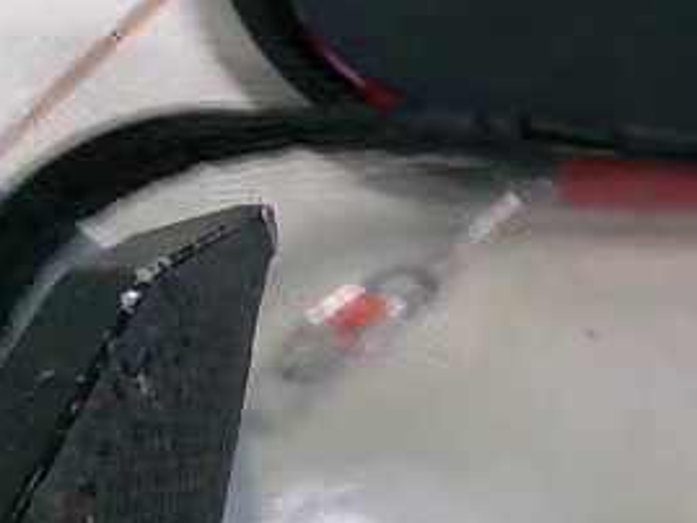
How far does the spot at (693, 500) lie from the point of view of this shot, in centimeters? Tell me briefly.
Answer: The spot at (693, 500) lies at roughly 17.7 cm from the camera.
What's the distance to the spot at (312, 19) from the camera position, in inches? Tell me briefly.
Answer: The z-distance from the camera to the spot at (312, 19) is 9.0 in.
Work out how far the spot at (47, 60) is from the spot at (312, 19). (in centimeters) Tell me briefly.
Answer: A string stretched from the spot at (47, 60) to the spot at (312, 19) would measure 6.1 cm.
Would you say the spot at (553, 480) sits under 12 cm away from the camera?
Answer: no
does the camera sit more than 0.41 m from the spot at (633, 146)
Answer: no
